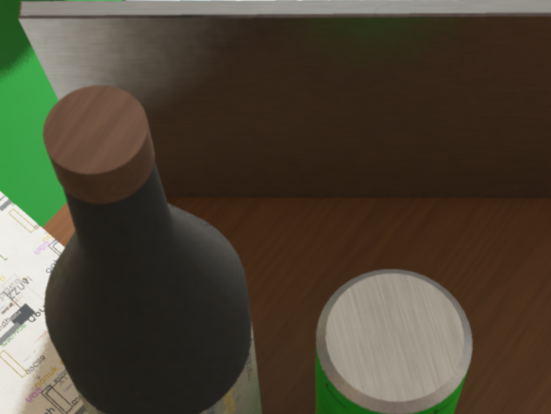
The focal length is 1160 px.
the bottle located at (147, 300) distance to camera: 38.6 centimetres
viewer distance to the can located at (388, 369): 48.1 centimetres
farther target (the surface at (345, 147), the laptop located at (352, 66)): the surface at (345, 147)
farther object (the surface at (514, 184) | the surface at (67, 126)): the surface at (514, 184)
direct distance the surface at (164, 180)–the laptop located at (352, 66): 17.2 centimetres
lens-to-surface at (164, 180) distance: 63.7 centimetres
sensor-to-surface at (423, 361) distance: 48.3 centimetres
